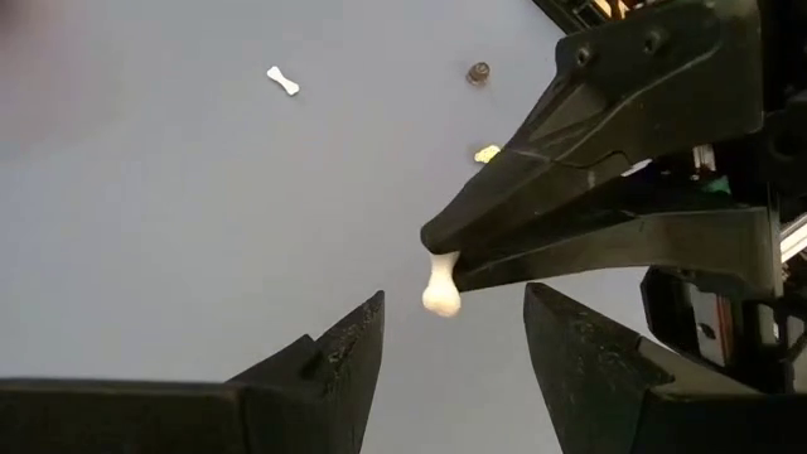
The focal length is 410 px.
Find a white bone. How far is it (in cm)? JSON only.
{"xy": [283, 80], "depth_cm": 30.4}
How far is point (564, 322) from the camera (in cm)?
8.2
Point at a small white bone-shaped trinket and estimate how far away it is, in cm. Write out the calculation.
Pixel: (439, 284)
Edge pixels: (438, 254), (442, 315)
Size in the image = sqrt((442 - 438)**2 + (315 - 254)**2) = 61 px
Actual size ~ 1.5 cm
Depth = focal length * actual size / size in the image = 410 * 1.5 / 61 = 10.1 cm
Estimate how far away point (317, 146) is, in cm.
29.7
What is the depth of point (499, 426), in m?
0.275
